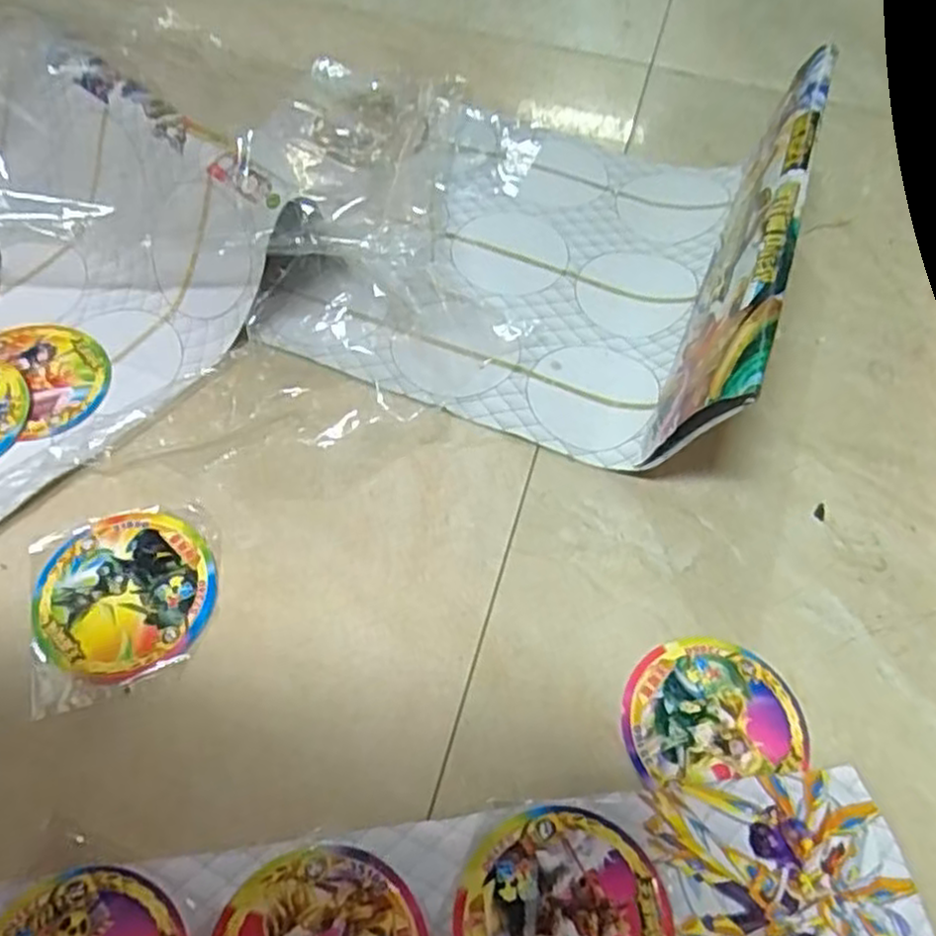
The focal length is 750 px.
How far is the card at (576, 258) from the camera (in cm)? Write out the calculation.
Opposite edges: (269, 258), (793, 258)
True span ≈ 36.6 cm
Apparent span = 793 - 269 = 524 px
Depth = focal length * true span / apparent span = 750 * 36.6 / 524 = 52.4 cm
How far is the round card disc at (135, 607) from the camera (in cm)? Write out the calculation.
Opposite edges: (31, 595), (218, 593)
True span ≈ 10.4 cm
Apparent span = sqrt((218 - 31)^2 + (595 - 593)^2) = 187 px
Depth = focal length * true span / apparent span = 750 * 10.4 / 187 = 41.7 cm
